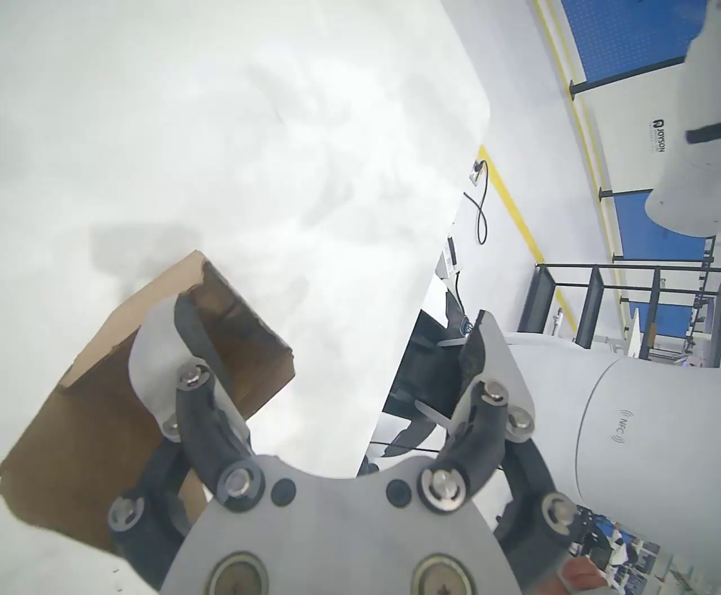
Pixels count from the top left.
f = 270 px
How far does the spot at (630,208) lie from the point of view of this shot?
3001 millimetres

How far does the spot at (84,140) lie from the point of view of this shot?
165 millimetres

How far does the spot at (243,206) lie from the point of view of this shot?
235 millimetres

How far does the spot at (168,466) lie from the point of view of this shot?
75 millimetres

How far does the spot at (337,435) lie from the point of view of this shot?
338 millimetres

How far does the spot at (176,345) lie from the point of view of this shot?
86 millimetres

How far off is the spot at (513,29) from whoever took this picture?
1604 millimetres

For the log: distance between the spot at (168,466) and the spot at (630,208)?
4712 millimetres

